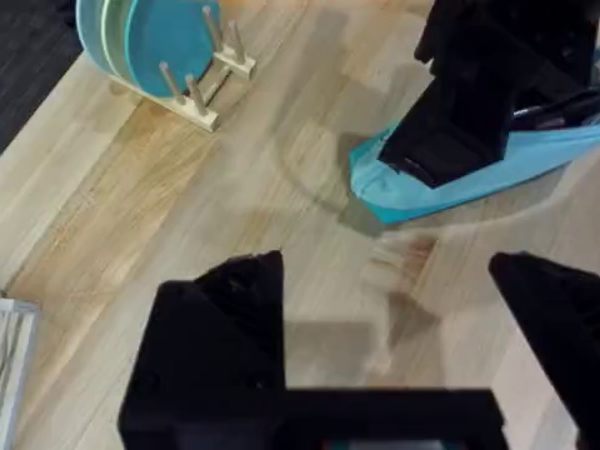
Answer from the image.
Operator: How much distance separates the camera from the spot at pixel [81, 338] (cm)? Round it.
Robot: 39
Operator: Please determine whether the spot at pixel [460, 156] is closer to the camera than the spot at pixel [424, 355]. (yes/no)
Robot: yes
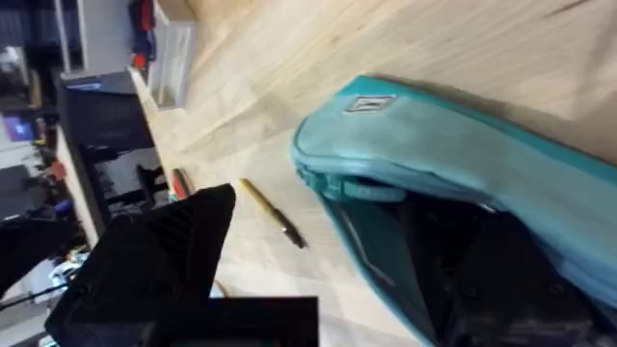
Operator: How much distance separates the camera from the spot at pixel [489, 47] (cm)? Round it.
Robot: 21
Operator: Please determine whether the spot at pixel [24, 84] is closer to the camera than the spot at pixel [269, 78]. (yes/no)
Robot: no
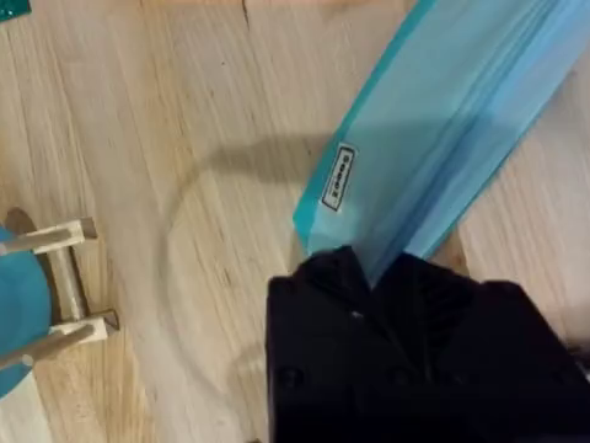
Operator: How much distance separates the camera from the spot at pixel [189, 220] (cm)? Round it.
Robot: 30
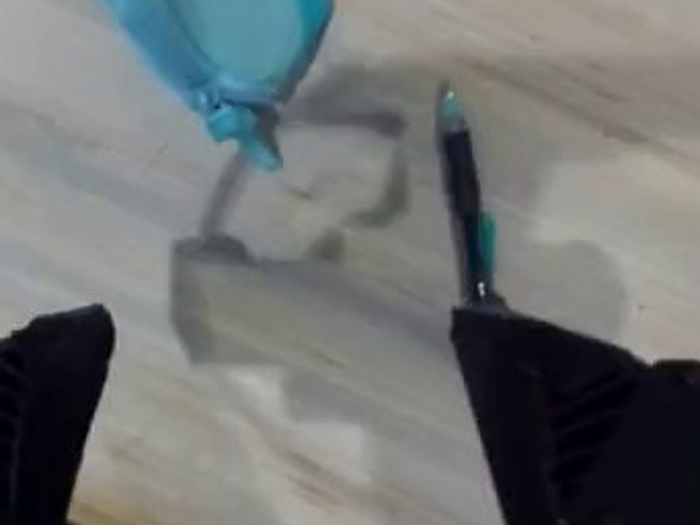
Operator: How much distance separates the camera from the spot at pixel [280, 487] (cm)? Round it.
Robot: 35
